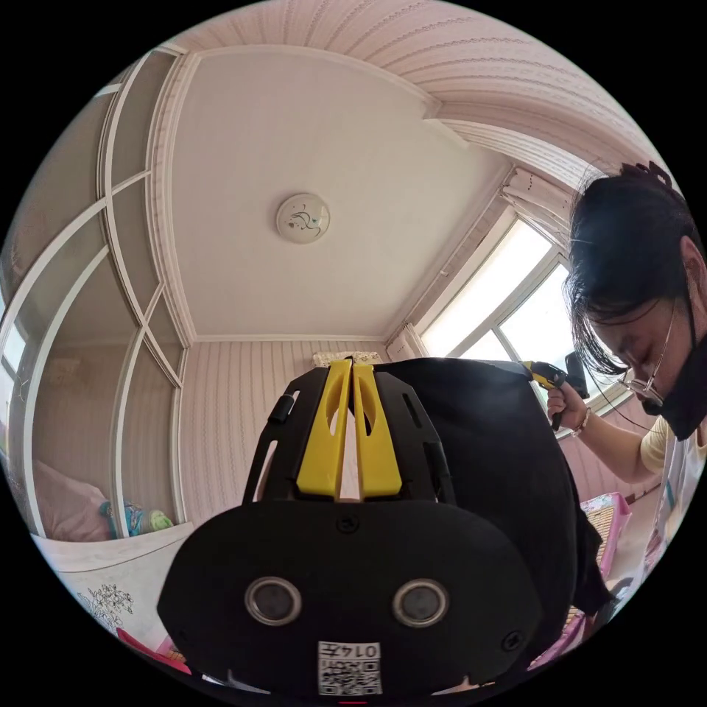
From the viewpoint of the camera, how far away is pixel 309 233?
1719 millimetres

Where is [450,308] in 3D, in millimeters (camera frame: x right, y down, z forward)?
(1575, -901, 3200)

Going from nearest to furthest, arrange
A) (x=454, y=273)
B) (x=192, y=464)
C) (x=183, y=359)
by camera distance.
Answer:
(x=192, y=464), (x=183, y=359), (x=454, y=273)

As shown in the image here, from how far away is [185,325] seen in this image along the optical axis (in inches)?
81.36

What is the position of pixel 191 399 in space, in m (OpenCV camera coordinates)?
(-1.973, 0.449, 1.994)

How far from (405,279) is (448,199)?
1227 millimetres

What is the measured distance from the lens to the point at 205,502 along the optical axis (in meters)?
1.492

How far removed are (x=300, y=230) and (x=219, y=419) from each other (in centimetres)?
219.2

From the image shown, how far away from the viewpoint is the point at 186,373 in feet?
6.955

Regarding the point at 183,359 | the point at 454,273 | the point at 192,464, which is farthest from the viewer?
the point at 454,273

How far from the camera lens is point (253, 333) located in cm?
269.5

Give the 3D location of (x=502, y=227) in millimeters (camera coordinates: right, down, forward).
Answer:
(2124, -1944, 2177)

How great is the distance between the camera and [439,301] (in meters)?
3.065

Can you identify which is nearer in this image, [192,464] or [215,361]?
[192,464]

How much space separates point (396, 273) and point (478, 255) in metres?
1.324

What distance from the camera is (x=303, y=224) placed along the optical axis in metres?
1.633

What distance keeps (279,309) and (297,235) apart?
3.474ft

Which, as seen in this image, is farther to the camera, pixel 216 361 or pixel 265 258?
pixel 216 361

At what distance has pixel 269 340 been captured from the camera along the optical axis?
2871mm

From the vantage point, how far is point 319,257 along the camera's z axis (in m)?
2.058

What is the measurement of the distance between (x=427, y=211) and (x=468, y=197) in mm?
639

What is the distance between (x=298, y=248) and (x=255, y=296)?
0.776m

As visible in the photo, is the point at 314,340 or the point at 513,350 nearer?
the point at 513,350
